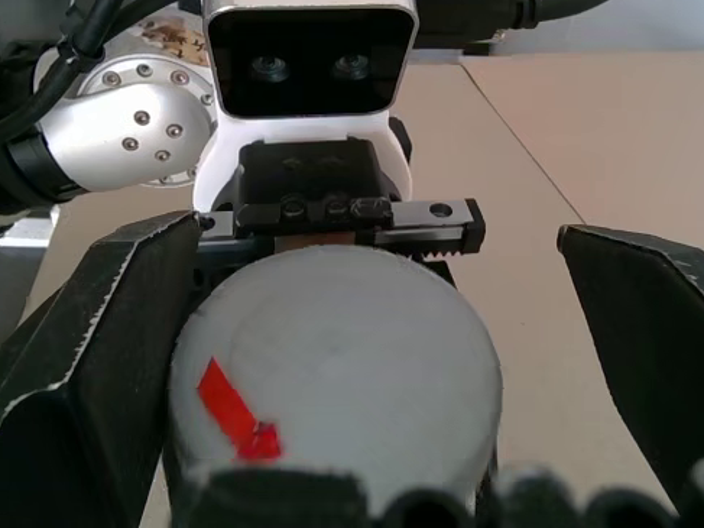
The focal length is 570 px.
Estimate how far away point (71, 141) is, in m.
0.198
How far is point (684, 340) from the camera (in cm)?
7.0
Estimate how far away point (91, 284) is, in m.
0.068
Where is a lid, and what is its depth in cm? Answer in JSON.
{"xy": [328, 389], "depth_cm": 7.3}
